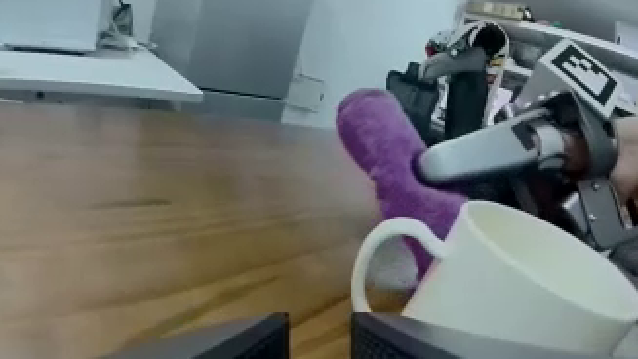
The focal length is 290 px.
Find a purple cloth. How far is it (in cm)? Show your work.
Pixel: (379, 135)
Edges: (374, 181), (425, 146)
Apparent size = √((425 − 374)² + (181 − 146)²) = 62 px
Physical size ≈ 4.2 cm
Depth = focal length × physical size ÷ apparent size = 290 × 4.2 ÷ 62 = 19.6 cm
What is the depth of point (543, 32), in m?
2.163
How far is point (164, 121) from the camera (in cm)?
40.1
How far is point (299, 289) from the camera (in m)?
0.183
